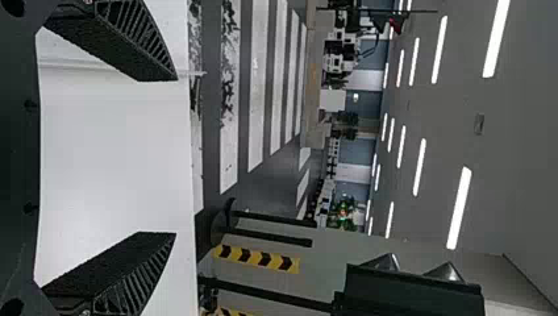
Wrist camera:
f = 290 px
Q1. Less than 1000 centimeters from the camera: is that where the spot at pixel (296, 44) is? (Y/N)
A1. Y

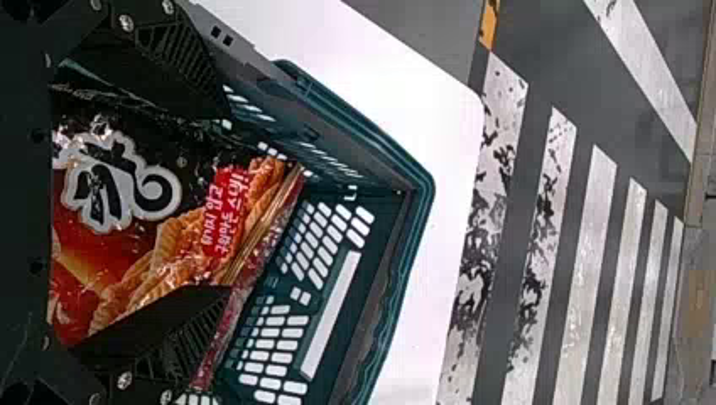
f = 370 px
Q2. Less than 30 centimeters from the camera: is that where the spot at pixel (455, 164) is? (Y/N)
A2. N

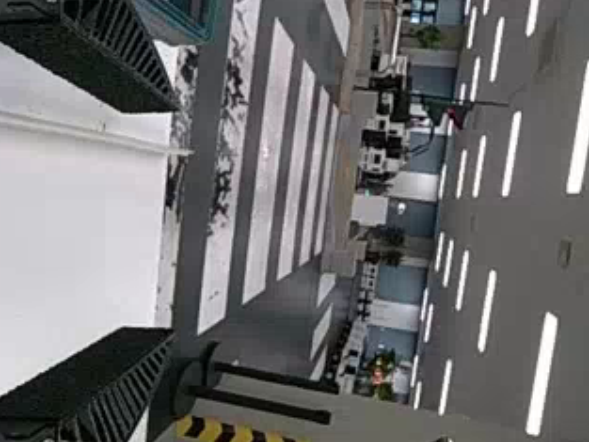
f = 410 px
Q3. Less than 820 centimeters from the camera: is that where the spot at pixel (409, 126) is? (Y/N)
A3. N

